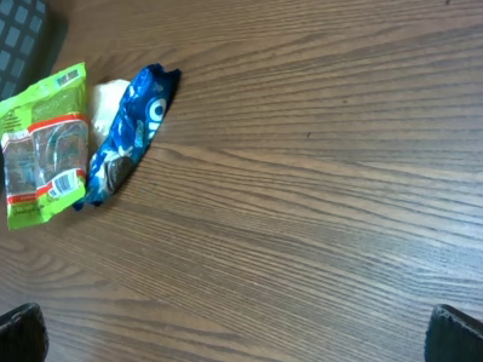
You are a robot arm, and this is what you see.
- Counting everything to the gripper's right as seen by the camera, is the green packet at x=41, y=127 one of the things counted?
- No
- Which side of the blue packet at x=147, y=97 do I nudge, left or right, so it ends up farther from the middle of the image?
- Right
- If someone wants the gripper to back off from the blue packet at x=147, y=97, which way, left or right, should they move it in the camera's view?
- Right
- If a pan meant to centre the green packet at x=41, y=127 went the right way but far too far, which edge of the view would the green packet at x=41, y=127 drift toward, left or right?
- Right
